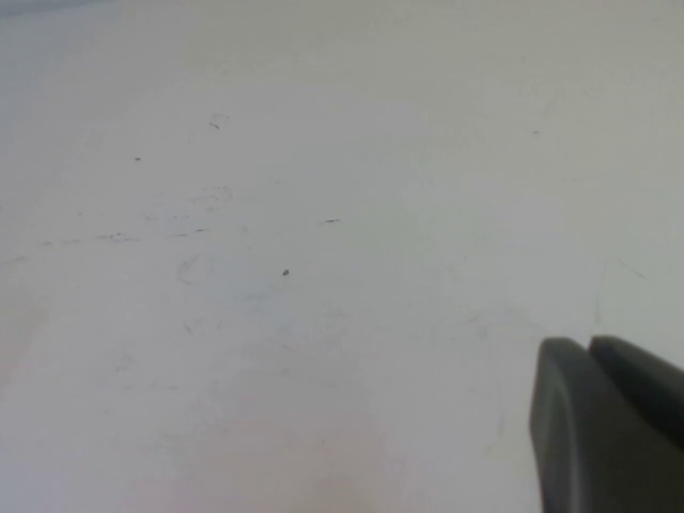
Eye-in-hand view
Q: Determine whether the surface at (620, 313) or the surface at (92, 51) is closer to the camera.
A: The surface at (620, 313).
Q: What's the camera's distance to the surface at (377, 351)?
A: Approx. 319 mm.
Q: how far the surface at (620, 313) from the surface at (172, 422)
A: Approx. 220 mm.
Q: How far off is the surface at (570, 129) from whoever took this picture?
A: Approx. 431 mm.
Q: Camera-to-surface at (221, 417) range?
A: Approx. 304 mm.
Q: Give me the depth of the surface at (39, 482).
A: Approx. 291 mm.
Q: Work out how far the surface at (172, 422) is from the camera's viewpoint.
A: Approx. 305 mm.
